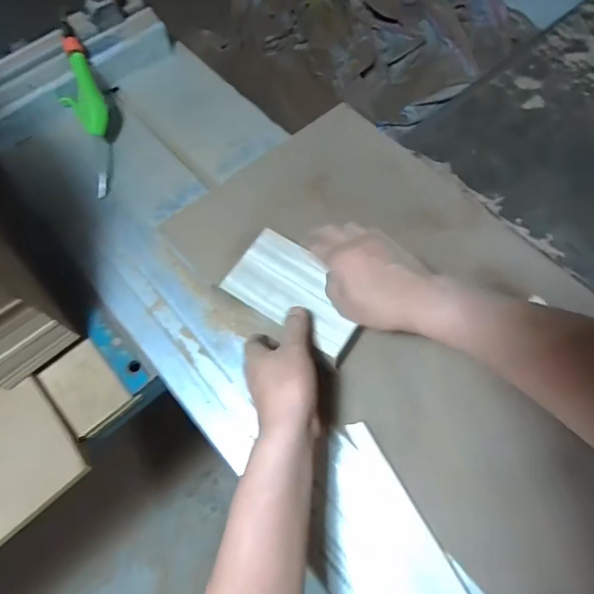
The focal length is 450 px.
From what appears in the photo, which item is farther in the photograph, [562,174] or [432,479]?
[562,174]

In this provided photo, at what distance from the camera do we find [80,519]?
118.7 cm

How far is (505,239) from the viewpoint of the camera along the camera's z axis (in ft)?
2.024

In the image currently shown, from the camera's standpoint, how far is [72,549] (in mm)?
1185

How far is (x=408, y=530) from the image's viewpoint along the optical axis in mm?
474

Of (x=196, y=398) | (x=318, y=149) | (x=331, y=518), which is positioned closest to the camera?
(x=331, y=518)

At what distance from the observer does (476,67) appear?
5.075 feet

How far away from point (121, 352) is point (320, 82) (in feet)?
5.785

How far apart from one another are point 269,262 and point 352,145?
0.873ft

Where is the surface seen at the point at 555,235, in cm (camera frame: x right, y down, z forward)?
(35.6, -8.5, 62.1)

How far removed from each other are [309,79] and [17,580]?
2.035 meters

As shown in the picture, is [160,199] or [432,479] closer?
[432,479]

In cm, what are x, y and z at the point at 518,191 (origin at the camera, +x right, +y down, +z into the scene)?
(32.1, -15.3, 65.4)

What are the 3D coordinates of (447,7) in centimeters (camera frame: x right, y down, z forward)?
(55.4, -106.4, 166.2)

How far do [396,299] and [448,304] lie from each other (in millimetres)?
47

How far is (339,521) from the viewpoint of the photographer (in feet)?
1.576

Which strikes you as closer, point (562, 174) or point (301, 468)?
point (301, 468)

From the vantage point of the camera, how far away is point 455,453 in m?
0.506

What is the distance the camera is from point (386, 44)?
178.4 cm

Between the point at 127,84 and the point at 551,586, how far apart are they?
0.911 m

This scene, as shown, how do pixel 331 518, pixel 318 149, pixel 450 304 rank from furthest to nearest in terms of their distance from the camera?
pixel 318 149
pixel 331 518
pixel 450 304

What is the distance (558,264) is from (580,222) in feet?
0.280

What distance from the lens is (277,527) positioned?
334 millimetres
